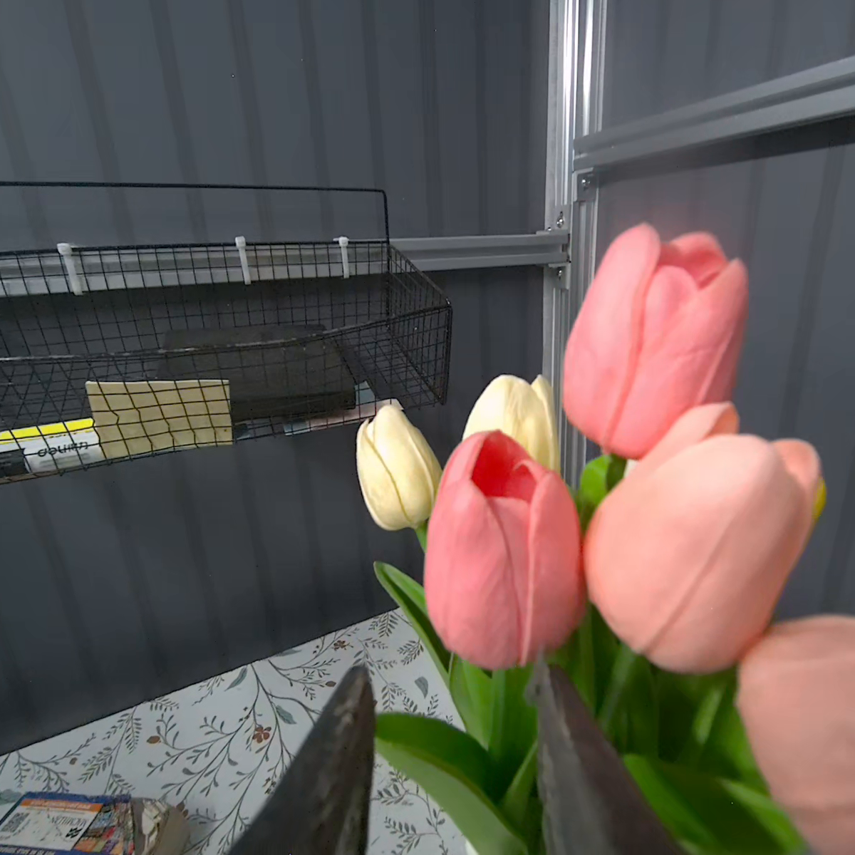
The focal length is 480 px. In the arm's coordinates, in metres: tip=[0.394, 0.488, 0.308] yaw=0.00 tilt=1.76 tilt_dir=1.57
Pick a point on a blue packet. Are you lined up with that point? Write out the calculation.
Blue packet: at (58, 820)
Spot straight below the gripper: (463, 692)
Offset right in the image: about -0.284 m
Offset up in the image: about 0.166 m (measured in the arm's xy plane; from this camera angle, the point appears below the landing spot)
Image right, in the arm's axes = (cos(yaw), sin(yaw)) = (cos(0.00), sin(0.00)) = (1.000, 0.000)
Image up, in the arm's axes = (-sin(yaw), cos(yaw)) = (0.000, 1.000)
Move = offset right * image right + offset up * image up = -0.284 * (1.000, 0.000) + 0.166 * (0.000, 1.000) = (-0.284, 0.166) m
New position = tip + move = (0.394, 0.488) + (-0.284, 0.166) = (0.110, 0.654) m
Distance to move = sqrt((-0.284)^2 + 0.166^2) = 0.329 m
Lined up (within 0.02 m)? 0.329 >= 0.02, so no
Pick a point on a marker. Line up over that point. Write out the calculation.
Marker: at (18, 451)
Spot straight below the gripper: (463, 692)
Offset right in the image: about -0.273 m
Offset up in the image: about 0.195 m
Image right, in the arm's axes = (cos(yaw), sin(yaw)) = (cos(0.00), sin(0.00)) = (1.000, 0.000)
Image up, in the arm's axes = (-sin(yaw), cos(yaw)) = (0.000, 1.000)
Move = offset right * image right + offset up * image up = -0.273 * (1.000, 0.000) + 0.195 * (0.000, 1.000) = (-0.273, 0.195) m
New position = tip + move = (0.394, 0.488) + (-0.273, 0.195) = (0.121, 0.683) m
Distance to move = sqrt((-0.273)^2 + 0.195^2) = 0.335 m
Already lined up (within 0.02 m)? 0.335 >= 0.02, so no
